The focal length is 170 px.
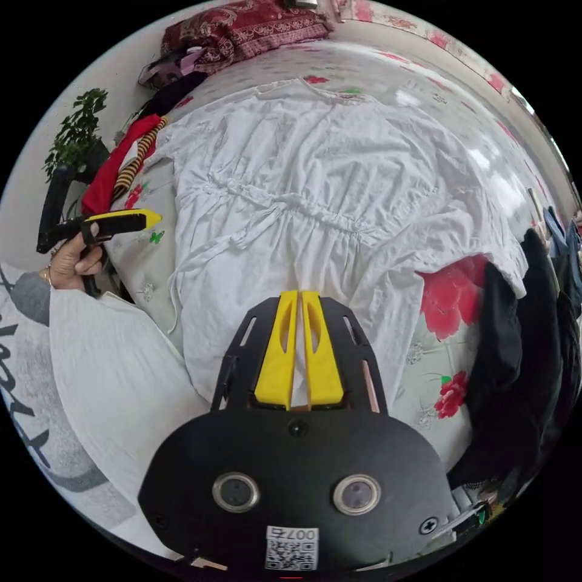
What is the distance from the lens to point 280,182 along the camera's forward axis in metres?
0.24

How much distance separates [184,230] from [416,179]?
411 mm

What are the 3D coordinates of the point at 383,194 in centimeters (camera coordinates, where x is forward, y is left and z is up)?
(21.3, -14.2, 15.8)

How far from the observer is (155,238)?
27.9 centimetres

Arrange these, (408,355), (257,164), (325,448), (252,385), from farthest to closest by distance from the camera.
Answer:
(257,164) > (408,355) > (252,385) > (325,448)

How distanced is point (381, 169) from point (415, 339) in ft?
0.90

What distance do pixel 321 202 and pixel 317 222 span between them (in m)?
0.04

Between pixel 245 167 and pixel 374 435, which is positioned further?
pixel 245 167

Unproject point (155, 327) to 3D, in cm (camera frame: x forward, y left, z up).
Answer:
(25.2, 25.3, -5.7)

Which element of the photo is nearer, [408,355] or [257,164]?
[408,355]

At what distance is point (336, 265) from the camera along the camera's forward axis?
21.5 cm

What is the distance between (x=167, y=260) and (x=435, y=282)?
0.46 meters

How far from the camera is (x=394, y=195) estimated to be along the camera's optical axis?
0.690ft

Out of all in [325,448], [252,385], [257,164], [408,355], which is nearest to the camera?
[325,448]

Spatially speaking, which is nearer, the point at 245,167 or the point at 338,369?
the point at 338,369

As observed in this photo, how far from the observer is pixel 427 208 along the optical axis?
0.658 feet

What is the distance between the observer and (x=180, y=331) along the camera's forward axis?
0.25 meters

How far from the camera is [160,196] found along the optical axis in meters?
0.29

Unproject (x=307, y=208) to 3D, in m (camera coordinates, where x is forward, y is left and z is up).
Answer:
(0.222, -0.021, 0.125)

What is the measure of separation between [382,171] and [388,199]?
0.06 metres

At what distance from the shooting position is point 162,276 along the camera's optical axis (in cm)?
26.8

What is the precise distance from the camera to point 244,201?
24.4 centimetres

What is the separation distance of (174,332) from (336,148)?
1.423 ft
